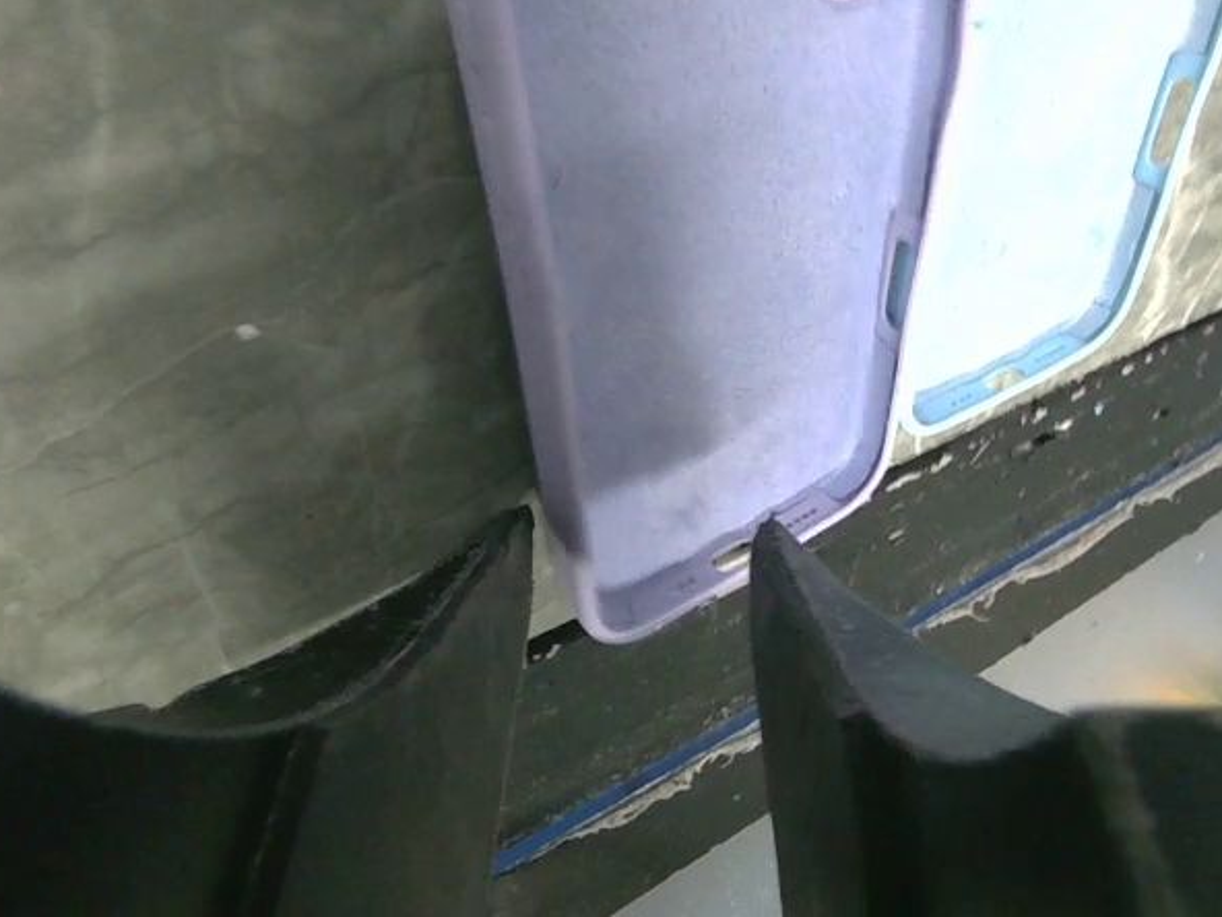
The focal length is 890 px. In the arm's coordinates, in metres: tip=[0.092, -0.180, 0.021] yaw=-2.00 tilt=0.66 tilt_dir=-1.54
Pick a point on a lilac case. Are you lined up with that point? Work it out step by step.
Lilac case: pixel (709, 71)
Going straight down, the gripper lands at: (609, 496)
Offset right in the image ≈ 0.017 m
Offset up in the image ≈ 0.071 m
Image right, in the arm's axes = (cos(yaw), sin(yaw)) = (cos(-2.00), sin(-2.00)) = (-0.416, -0.909)
Image up, in the arm's axes = (-sin(yaw), cos(yaw)) = (0.909, -0.416)
Move = offset right × image right + offset up × image up = 0.017 × (-0.416, -0.909) + 0.071 × (0.909, -0.416) = (0.057, -0.045) m
Goal = tip + move = (0.092, -0.180) + (0.057, -0.045) = (0.149, -0.225) m
Length of the move = √(0.057² + (-0.045)²) = 0.073 m
Lined up (within 0.02 m)? 0.073 ≥ 0.02, so no
